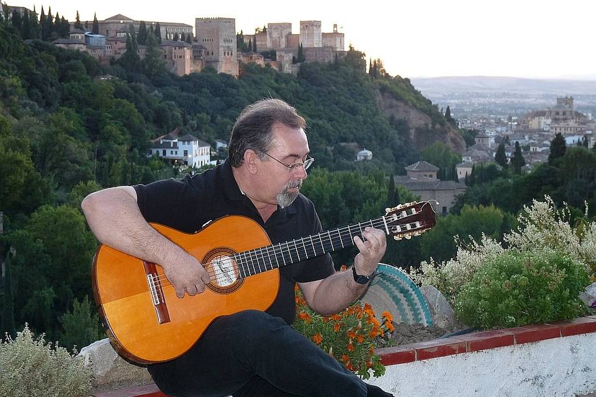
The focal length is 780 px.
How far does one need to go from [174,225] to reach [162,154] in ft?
150

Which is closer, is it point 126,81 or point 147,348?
point 147,348

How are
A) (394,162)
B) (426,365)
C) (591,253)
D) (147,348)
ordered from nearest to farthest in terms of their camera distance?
(147,348)
(426,365)
(591,253)
(394,162)

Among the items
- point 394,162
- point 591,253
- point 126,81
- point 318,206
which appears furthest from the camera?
point 394,162

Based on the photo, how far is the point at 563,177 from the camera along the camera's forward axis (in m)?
32.5

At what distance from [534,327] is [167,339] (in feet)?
4.89

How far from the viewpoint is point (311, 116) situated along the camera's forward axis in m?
64.2

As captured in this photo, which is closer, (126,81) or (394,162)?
(126,81)

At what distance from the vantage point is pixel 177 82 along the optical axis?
62781 millimetres

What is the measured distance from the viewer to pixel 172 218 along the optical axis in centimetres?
211

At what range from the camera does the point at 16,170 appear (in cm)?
3030

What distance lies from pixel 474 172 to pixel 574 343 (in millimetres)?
49836

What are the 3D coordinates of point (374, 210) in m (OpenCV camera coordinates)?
(3.92, 0.62, 40.12)

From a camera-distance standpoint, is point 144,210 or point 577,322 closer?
point 144,210

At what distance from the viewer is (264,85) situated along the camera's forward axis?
67.0m

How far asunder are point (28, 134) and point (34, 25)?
23395 mm

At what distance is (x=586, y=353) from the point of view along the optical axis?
2.92m

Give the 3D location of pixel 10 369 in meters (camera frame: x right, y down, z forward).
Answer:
(-0.80, 0.47, 2.16)

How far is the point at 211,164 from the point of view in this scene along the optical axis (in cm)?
4778

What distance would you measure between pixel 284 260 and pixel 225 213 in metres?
0.22

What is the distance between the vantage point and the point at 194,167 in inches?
1752

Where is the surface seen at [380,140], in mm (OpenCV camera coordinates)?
(7609, -5369, 72062)
